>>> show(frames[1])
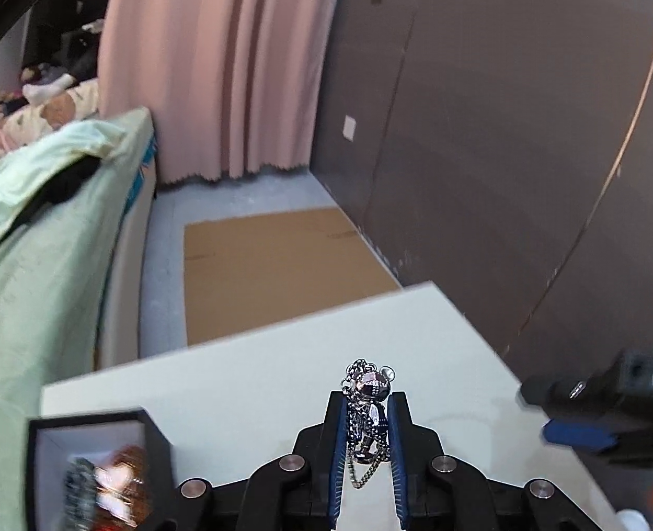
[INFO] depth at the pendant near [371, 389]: 0.122 m
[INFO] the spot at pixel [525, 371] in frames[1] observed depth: 0.591 m
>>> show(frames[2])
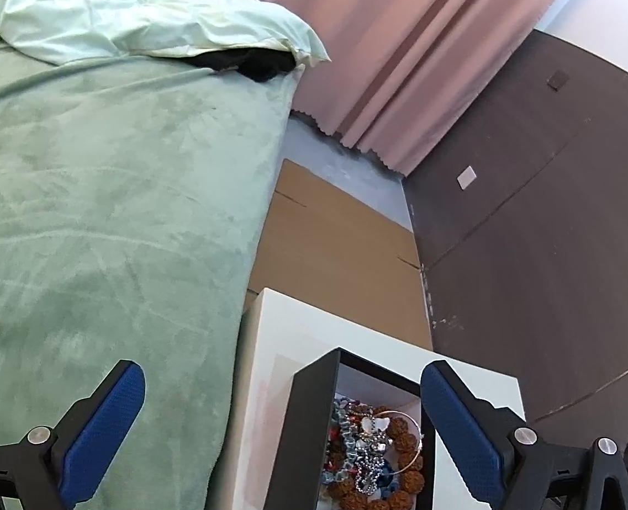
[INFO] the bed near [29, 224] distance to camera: 0.194 m
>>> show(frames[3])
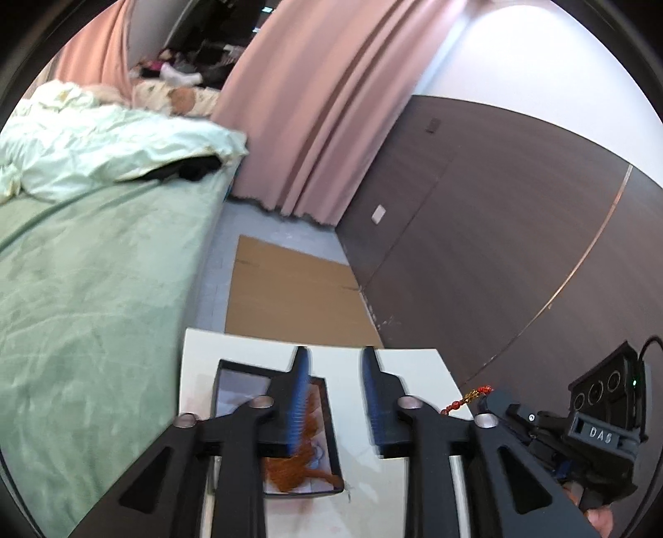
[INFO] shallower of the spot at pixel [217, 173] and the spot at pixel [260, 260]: The spot at pixel [217, 173]
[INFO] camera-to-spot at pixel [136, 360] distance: 0.200 m
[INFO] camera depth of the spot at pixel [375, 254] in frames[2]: 1.252 m
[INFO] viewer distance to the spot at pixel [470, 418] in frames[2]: 0.077 m
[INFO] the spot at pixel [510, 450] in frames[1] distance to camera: 0.201 m
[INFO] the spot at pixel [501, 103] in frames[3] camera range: 0.733 m
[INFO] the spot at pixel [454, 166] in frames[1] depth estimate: 0.751 m
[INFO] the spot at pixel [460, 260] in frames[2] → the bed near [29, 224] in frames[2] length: 1.245 m
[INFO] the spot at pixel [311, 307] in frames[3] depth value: 1.108 m
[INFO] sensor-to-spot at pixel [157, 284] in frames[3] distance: 0.284 m
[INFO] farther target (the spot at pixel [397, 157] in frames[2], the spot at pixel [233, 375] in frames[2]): The spot at pixel [397, 157] in frames[2]
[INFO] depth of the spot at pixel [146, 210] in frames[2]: 0.271 m
